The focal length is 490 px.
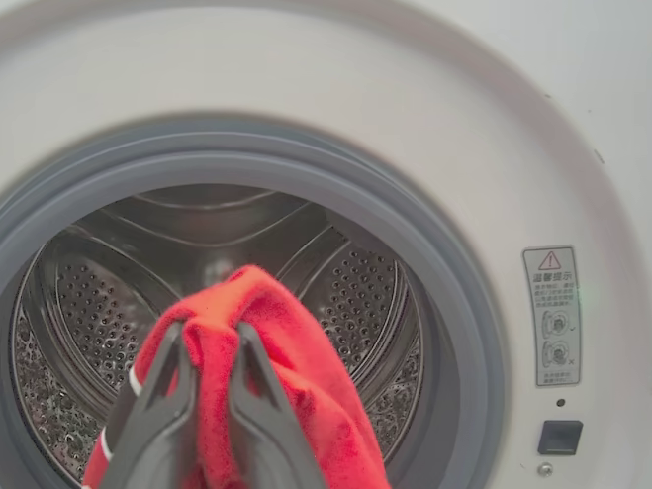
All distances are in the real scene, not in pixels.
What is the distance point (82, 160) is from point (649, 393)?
0.291 m

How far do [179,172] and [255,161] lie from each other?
0.034m

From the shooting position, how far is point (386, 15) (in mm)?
212

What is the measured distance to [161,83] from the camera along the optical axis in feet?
0.659

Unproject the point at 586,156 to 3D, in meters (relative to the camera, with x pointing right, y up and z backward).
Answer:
(0.109, 0.037, -0.241)

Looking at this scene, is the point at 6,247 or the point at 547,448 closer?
the point at 6,247

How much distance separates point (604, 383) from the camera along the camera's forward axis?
0.898 feet

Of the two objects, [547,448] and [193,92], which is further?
[547,448]

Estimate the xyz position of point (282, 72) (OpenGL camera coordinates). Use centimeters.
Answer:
(-1.9, 7.2, -21.2)

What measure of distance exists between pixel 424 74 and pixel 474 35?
0.073ft

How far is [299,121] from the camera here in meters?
0.217

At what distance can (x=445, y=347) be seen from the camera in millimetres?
253

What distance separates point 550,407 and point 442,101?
6.57 inches

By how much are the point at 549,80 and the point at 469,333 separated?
115mm

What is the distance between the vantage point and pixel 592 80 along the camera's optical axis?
0.231 metres

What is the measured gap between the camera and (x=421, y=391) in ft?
0.903

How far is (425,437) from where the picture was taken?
0.276 metres

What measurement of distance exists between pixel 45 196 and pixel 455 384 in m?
0.218

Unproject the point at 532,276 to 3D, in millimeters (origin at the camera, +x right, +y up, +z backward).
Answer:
(96, -17, -260)

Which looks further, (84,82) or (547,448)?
(547,448)

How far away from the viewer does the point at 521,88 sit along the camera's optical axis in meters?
0.229
